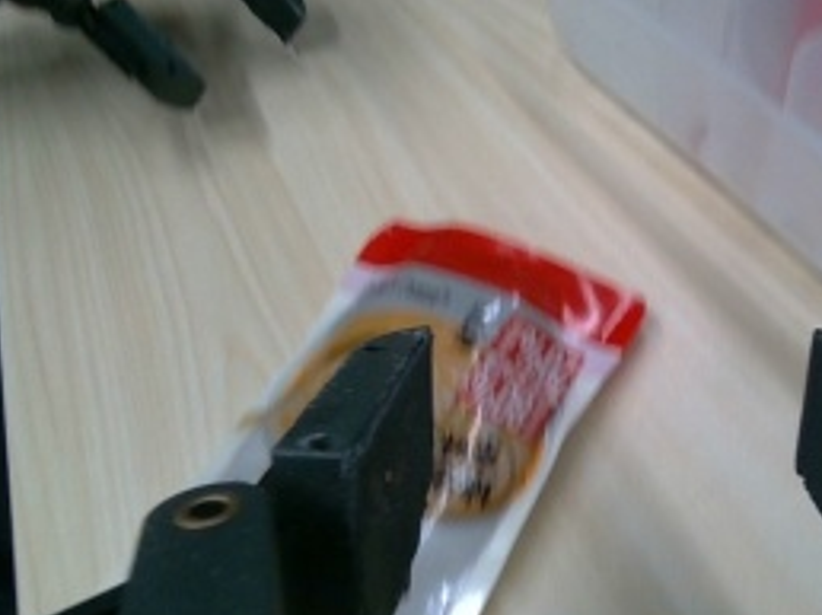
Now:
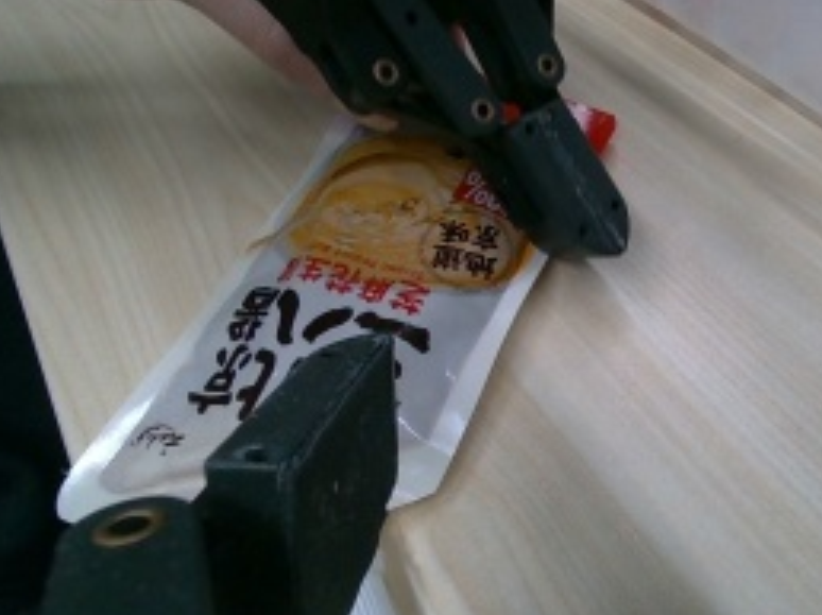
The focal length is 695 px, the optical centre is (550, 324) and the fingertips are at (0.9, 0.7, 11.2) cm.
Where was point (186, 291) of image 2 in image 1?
[172, 461]
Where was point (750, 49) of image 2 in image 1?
[802, 235]
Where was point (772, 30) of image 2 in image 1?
out of view
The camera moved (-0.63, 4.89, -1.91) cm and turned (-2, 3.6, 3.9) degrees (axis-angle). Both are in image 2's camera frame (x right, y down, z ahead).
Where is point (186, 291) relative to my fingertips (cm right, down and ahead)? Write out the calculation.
Match in image 1: (172, 461)
Lens distortion: small
Corrected for the turn = (172, 461) rotated by (2, -3.6, -3.9) degrees = (126, 468)
Parallax in y = 468 - 291 = 177 px
Pixels from centre = 468 - 324 = 144 px
Depth = (focal length * move down - pixels from centre * move ahead) / parallax = (695 * 4.89 - 144 * (-1.91)) / 177 = (3398.55 - (-275.04)) / 177 = 3673.59 / 177 = 20.8 cm
Right of the camera = (x - centre x) * depth / focal length = (186 - 550) * 20.8 / 695 = -10.9 cm
Down from the camera = (y - centre y) * depth / focal length = (291 - 324) * 20.8 / 695 = -1.0 cm
Offset = (right, down, depth) - fingertips = (-10.9, -1.0, 20.8) - (0.9, 0.7, 11.2) = (-11.8, -1.7, 9.6) cm
Between the fingers? no
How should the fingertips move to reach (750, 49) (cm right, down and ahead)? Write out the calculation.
Match in image 1: (802, 235)
Lens distortion: small
Corrected for the turn = (802, 235) rotated by (2, -3.6, -3.9) degrees = (748, 197)
Parallax in y = 197 - 49 = 148 px
Pixels from centre = 197 - 324 = -127 px
Depth = (focal length * move down - pixels from centre * move ahead) / parallax = (695 * 4.89 - (-127) * (-1.91)) / 148 = (3398.55 - 242.57) / 148 = 3155.98 / 148 = 21.3 cm
Right of the camera = (x - centre x) * depth / focal length = (750 - 550) * 21.3 / 695 = 6.1 cm
Down from the camera = (y - centre y) * depth / focal length = (49 - 324) * 21.3 / 695 = -8.4 cm
Offset = (right, down, depth) - fingertips = (6.1, -8.4, 21.3) - (0.9, 0.7, 11.2) = (5.2, -9.1, 10.1) cm
Between the fingers? no
